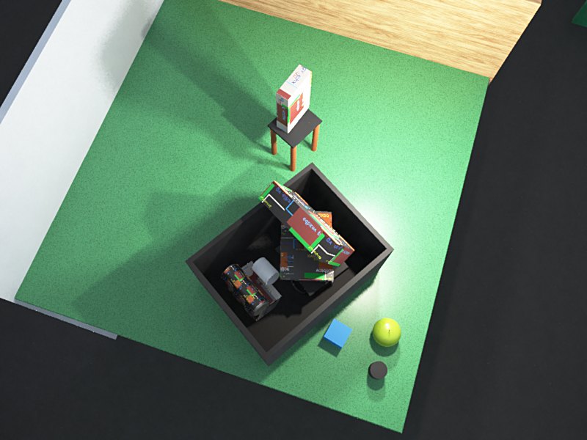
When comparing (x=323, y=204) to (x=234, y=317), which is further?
(x=323, y=204)

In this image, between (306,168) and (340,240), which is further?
(306,168)

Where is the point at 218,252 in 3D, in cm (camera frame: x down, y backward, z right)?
(8.2, -135.6, -19.0)

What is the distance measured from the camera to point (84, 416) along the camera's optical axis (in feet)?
7.349

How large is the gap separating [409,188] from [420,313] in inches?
14.46

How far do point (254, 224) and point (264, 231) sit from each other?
11.5 cm

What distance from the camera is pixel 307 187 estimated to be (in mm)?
1456

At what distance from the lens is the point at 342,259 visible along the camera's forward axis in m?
1.284

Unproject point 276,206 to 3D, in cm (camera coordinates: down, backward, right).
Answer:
(-3.1, -124.4, -4.0)

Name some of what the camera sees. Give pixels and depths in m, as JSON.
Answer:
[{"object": "box", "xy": [306, 224], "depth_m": 1.207}, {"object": "block", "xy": [337, 334], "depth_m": 1.398}, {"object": "cylinder", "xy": [265, 270], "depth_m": 1.322}]

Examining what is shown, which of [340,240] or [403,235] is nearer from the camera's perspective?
[340,240]

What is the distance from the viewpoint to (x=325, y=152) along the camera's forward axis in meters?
1.610

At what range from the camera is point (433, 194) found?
1.572 m

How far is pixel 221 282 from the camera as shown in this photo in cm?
147.6

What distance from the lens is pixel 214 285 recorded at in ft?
4.832

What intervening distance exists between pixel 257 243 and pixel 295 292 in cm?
17.3

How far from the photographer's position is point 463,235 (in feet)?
8.269

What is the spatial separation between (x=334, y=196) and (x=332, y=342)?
389 millimetres
